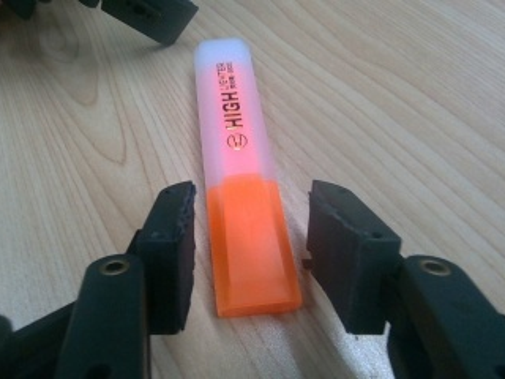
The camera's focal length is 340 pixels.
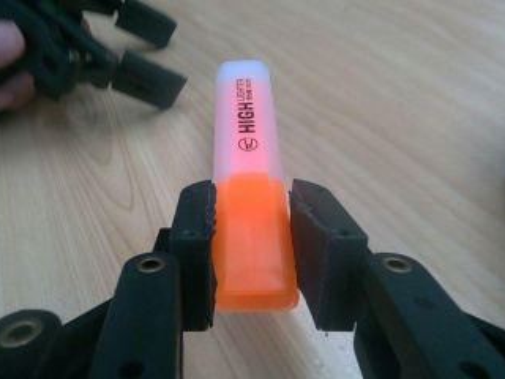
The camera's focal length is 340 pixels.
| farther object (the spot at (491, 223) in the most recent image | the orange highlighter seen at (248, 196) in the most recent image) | The spot at (491, 223) in the most recent image |
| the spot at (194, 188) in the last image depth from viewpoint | 98 millimeters |
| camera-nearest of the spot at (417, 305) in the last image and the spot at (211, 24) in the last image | The spot at (417, 305) in the last image |
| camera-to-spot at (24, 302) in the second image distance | 143 millimeters |
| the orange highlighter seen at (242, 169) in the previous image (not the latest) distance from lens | 117 millimeters |
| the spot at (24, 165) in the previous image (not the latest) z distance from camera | 132 millimeters |
